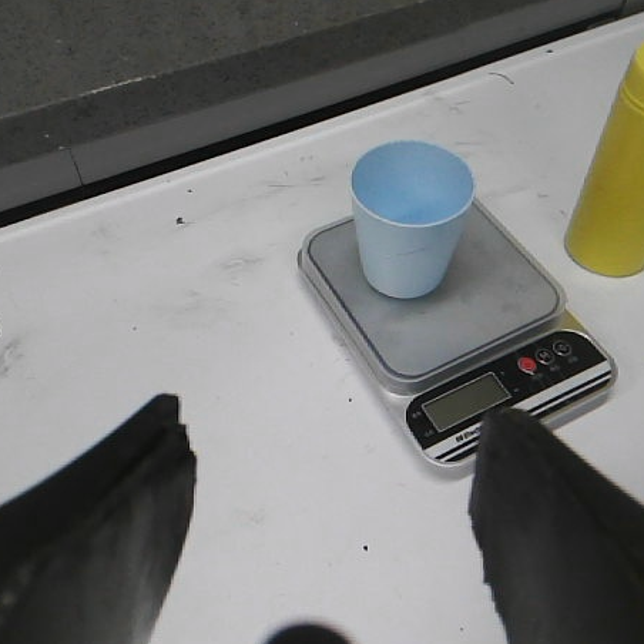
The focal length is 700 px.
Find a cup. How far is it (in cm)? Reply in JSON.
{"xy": [412, 187], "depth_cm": 45.2}
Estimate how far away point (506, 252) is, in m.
0.493
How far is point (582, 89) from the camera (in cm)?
68.0
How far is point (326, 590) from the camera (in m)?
0.383
